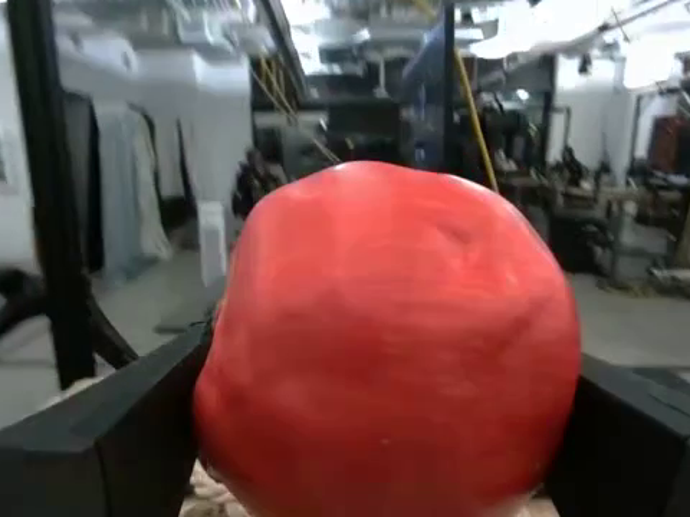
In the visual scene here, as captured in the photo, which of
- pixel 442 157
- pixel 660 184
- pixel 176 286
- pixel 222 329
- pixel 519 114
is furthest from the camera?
pixel 519 114

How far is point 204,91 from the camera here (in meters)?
4.858

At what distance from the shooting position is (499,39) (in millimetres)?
5169

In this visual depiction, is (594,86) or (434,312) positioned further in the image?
(594,86)

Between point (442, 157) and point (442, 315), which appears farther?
point (442, 157)

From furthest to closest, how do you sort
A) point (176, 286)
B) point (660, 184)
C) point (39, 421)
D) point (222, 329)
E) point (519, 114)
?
point (519, 114)
point (660, 184)
point (176, 286)
point (222, 329)
point (39, 421)

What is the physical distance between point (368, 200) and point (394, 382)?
0.102 ft

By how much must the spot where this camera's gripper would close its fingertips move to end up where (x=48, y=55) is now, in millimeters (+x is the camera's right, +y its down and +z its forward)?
(-290, -216, 322)

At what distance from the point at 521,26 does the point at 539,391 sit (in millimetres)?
5815

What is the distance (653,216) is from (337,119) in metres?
3.220

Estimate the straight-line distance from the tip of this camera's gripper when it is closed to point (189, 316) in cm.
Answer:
97.3

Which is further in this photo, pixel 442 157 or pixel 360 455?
pixel 442 157

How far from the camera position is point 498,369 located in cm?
7.2

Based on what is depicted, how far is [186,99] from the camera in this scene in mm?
4851

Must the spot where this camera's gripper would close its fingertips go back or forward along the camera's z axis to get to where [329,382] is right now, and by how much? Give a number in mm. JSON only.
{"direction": "back", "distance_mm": 40}

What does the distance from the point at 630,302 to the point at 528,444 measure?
15.313ft

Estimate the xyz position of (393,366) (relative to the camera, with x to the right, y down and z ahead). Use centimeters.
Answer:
(0.7, 1.6, 6.9)

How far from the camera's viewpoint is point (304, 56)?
16.139 feet

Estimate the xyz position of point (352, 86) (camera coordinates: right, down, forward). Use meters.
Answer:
(0.078, -1.848, 5.040)

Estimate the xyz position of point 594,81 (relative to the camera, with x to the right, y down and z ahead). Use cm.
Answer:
(253.3, -180.7, 487.8)

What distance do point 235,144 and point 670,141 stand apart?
4220 millimetres

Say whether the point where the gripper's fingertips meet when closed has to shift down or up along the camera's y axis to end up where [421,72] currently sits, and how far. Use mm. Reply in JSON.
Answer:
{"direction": "up", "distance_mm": 406}

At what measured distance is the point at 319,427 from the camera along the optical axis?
0.225ft

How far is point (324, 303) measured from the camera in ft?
0.232

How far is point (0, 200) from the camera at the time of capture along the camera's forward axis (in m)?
4.486

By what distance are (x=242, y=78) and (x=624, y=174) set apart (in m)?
4.051

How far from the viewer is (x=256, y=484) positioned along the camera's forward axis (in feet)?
0.239
